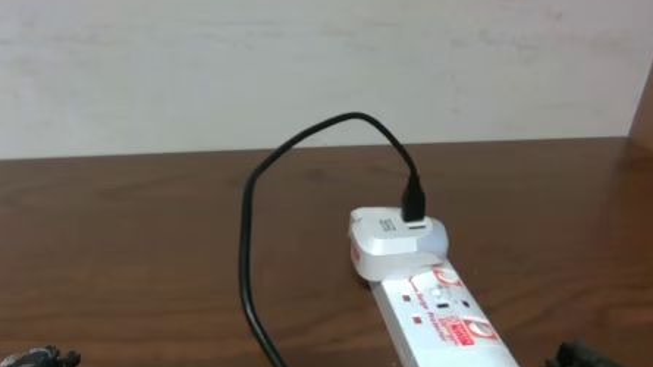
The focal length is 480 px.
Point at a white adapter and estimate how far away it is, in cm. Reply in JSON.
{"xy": [458, 363], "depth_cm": 28.5}
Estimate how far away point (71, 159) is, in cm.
59.9
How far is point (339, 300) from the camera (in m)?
0.37
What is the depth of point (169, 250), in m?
0.43
